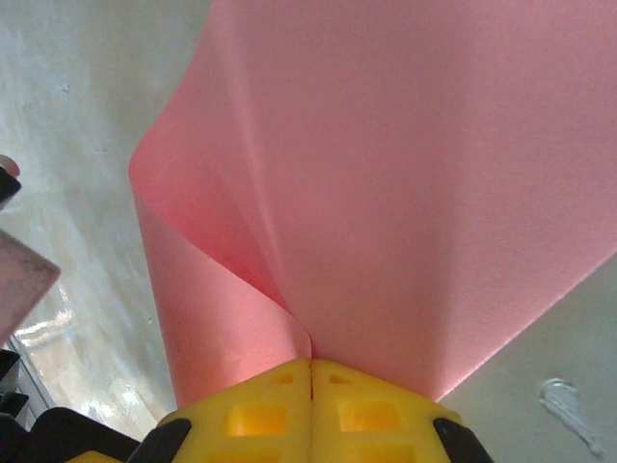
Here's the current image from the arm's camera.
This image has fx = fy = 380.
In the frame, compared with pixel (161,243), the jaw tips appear lower.
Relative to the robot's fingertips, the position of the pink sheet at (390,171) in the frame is higher.
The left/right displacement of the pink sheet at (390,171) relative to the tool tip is 0.6 in right.
